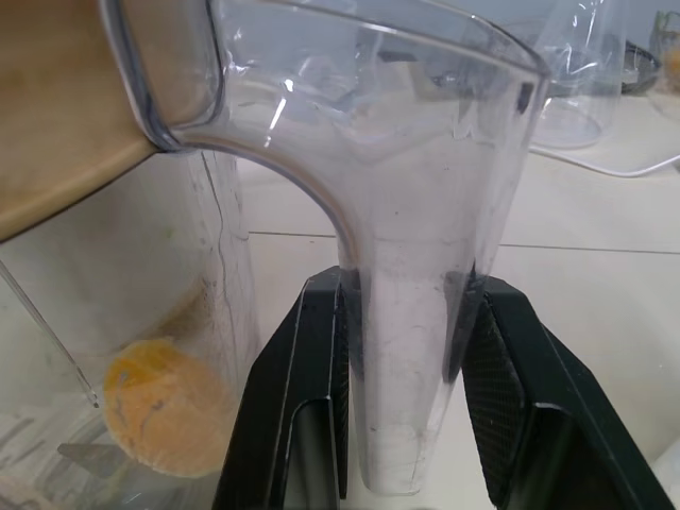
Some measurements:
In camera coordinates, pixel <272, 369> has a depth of 6.3 cm.
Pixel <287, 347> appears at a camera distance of 6.5 cm.
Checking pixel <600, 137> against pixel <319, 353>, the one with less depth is pixel <319, 353>.
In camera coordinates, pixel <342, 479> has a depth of 7.0 cm.
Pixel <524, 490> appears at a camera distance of 6.4 cm.
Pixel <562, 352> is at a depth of 6.7 cm.
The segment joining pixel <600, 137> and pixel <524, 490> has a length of 41.1 cm.
